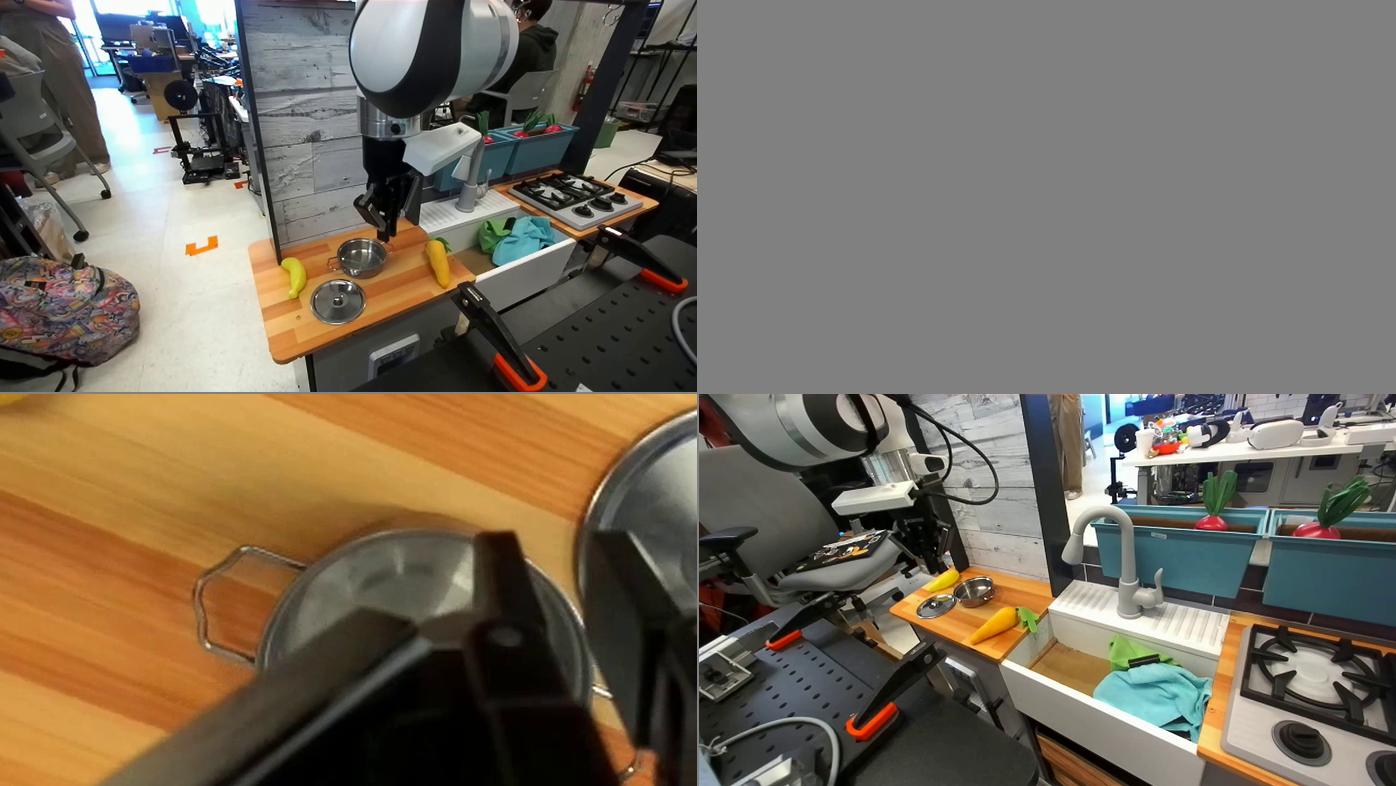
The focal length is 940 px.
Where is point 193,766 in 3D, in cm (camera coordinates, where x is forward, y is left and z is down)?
(10.1, 1.6, 1.8)

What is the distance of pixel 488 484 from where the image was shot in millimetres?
289

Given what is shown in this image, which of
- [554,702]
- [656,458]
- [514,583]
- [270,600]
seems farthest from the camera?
[270,600]

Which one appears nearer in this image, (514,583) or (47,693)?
(514,583)

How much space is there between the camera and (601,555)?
157 millimetres

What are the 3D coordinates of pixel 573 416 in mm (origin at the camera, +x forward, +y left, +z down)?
(279, -69, -53)

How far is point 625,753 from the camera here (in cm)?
9.9

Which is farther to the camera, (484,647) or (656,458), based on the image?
(656,458)

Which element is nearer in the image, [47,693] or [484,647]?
[484,647]

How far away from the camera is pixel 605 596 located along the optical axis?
0.153 m

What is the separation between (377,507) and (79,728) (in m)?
0.128

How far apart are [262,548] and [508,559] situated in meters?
0.151

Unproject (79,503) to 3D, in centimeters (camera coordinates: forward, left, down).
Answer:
(29.8, 8.4, -2.7)

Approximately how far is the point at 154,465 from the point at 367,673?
19.2 centimetres

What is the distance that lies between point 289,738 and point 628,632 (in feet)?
0.200

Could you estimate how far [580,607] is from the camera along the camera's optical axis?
16.3cm

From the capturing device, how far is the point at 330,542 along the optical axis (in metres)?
0.299

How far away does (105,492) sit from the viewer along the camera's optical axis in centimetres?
29.6

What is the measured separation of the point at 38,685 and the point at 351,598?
11.4 cm

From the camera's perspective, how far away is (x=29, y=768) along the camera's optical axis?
0.336 m

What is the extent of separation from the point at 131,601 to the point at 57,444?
0.055m

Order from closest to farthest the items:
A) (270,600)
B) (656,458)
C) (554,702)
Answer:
(554,702) < (656,458) < (270,600)

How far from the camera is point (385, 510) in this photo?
0.965ft
